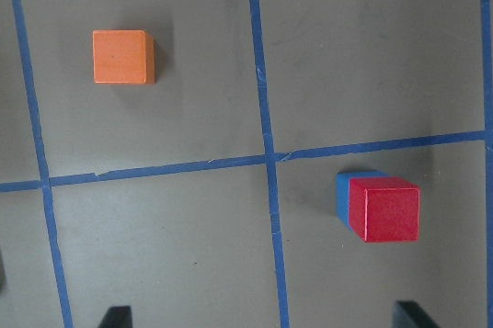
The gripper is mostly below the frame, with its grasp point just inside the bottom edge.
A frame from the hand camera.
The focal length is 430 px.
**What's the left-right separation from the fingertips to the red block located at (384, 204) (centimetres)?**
12.1 centimetres to the right

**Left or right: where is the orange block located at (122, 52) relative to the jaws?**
Left

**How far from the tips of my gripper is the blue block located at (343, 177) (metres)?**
0.310 metres

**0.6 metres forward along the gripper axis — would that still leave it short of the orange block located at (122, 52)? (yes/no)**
No

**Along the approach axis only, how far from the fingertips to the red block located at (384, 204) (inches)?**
8.2 inches

